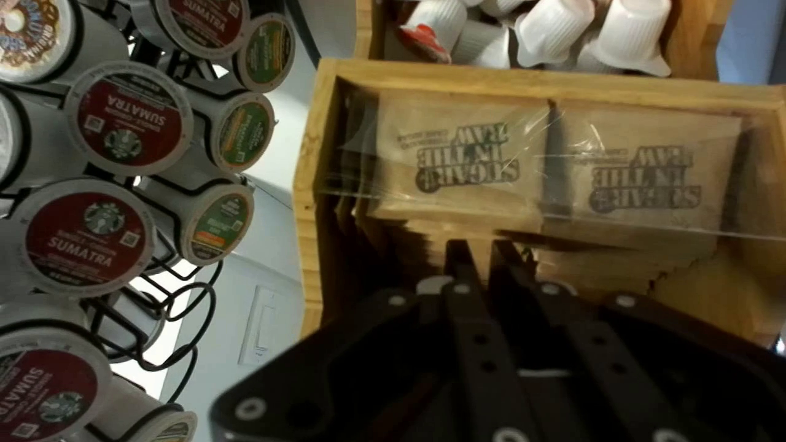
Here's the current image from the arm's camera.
So how far is the brown paper packet at x=645, y=157 from the small brown packet at x=459, y=143? Answer in cm. No need to be exact. Answer: 6 cm
Determine the physical width of the small brown packet at x=459, y=143. Answer in cm. No need to be exact. Answer: 6 cm
the depth at the small brown packet at x=459, y=143? Answer in cm. No need to be exact. Answer: 16 cm
